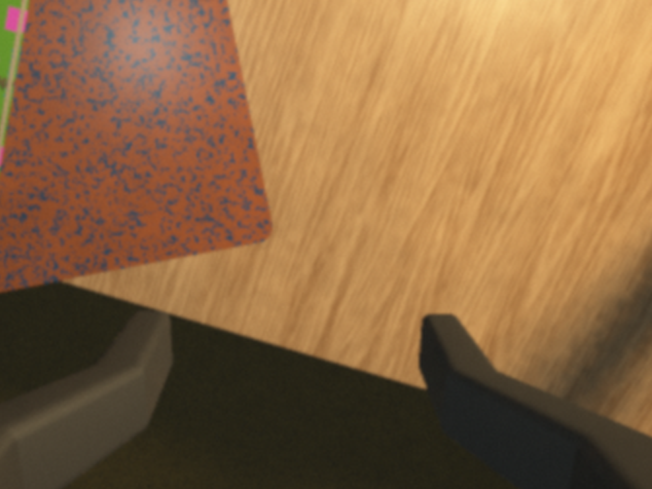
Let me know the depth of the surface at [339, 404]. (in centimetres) That's 142.6 cm.
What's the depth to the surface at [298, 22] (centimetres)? Roughly 42.4 cm.
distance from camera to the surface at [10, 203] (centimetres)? Depth: 44.3 cm.
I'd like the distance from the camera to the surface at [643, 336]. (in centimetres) About 54.1 cm.
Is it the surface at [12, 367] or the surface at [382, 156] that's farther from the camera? The surface at [12, 367], I'd say.
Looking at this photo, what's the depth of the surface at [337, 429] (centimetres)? Looks like 144.8 cm.
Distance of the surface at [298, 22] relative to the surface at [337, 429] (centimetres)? Around 119.4 cm, point to point.
